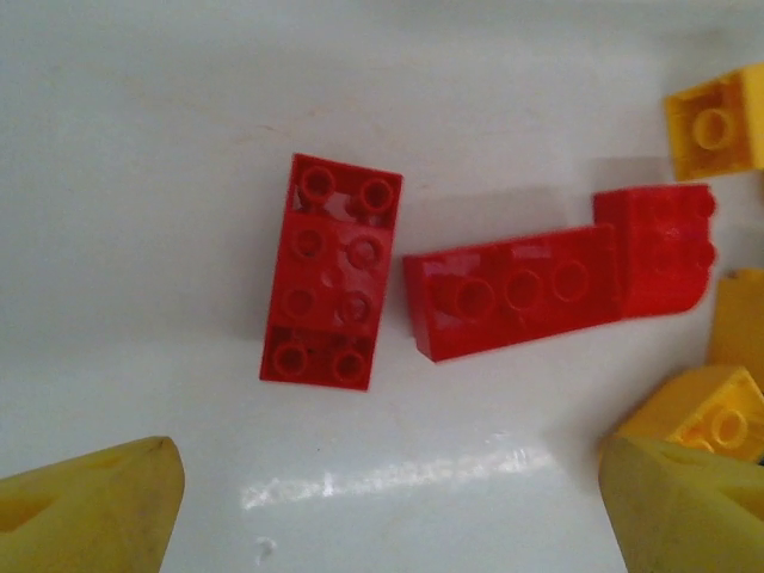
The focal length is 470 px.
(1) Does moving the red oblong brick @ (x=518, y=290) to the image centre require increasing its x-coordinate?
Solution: No.
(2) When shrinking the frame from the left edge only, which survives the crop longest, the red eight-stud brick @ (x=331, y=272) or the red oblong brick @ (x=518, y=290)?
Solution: The red oblong brick.
